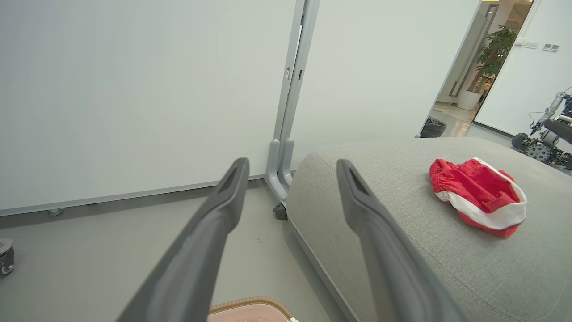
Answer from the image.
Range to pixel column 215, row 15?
Estimated at 22.1 inches.

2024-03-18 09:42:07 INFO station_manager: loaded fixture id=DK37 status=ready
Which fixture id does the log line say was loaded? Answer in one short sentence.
The loaded fixture id is DK37.

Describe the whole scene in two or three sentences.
Two dark gripper fingers point into an indoor space with a grey floor and large white panels. A crumpled red and white cloth item lies on a grey upholstered surface to the right. In the background at the upper right there is a green plant in a white pot, with some dark equipment near the right edge.

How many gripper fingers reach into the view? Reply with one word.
Two

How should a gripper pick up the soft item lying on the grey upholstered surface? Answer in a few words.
Pinch a fold and lift gently.

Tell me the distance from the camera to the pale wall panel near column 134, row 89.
The camera is 21.7 inches from the pale wall panel near column 134, row 89.

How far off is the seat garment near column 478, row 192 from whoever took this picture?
Roughly 14.8 inches from the viewpoint.

